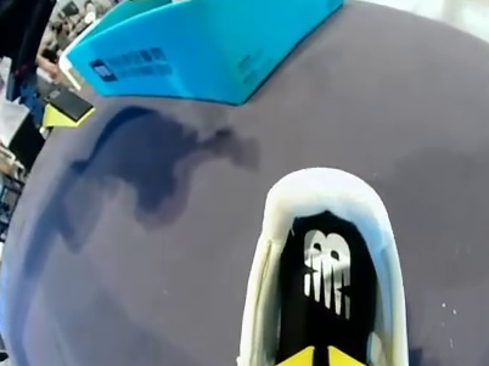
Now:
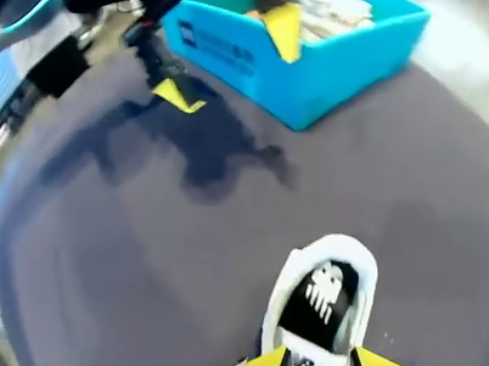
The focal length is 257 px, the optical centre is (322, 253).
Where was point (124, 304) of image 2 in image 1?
out of view
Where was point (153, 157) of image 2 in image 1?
[106, 202]
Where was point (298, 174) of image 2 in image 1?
[259, 148]
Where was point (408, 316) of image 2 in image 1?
[464, 274]
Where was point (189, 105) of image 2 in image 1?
[79, 120]
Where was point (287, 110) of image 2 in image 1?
[220, 85]
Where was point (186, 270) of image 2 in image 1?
[168, 313]
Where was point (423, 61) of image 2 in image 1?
out of view
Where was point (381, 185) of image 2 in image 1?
[366, 121]
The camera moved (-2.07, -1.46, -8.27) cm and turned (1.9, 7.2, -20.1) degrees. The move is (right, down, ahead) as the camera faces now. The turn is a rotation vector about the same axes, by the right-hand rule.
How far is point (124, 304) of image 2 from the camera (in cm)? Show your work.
In image 1: out of view, so can't triangulate
Depth by eye: about 23.7 cm
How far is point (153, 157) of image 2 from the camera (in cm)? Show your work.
In image 1: (106, 202)
Lens distortion: too large to triangulate
Depth by eye: about 27.7 cm
